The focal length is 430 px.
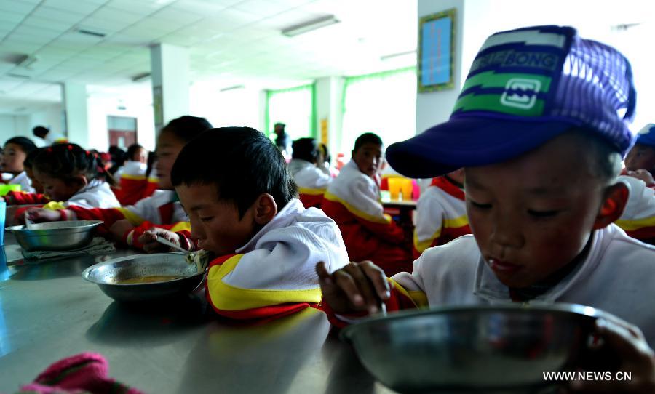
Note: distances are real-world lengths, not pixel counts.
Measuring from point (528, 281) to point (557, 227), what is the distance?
4.5 inches

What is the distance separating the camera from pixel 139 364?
65 centimetres

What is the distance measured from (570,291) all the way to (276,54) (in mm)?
7506

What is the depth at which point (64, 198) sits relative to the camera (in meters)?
2.35

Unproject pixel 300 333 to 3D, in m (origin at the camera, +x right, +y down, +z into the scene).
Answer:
(-0.05, 0.25, 0.77)

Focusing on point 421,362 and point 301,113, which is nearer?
point 421,362

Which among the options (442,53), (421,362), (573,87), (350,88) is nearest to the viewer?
(421,362)

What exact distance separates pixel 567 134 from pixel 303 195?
3.35m

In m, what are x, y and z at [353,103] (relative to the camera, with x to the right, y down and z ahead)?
(0.58, -2.10, 9.59)

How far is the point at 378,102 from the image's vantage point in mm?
9094

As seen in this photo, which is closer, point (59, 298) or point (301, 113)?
point (59, 298)

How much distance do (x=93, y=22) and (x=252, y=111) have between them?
6114 millimetres

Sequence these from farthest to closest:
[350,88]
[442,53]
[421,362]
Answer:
1. [350,88]
2. [442,53]
3. [421,362]

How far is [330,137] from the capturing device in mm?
9859

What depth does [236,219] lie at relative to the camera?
1.02 meters

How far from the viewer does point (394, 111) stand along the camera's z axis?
8797 mm

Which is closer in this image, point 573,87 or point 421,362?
point 421,362

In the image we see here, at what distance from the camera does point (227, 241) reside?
1025 mm

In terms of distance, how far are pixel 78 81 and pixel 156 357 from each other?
1135 centimetres

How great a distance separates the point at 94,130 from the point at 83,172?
545 inches

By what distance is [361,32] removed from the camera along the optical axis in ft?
20.4

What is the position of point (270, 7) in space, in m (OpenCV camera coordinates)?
(-0.70, -2.33, 5.25)

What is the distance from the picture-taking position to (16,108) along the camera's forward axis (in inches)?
606
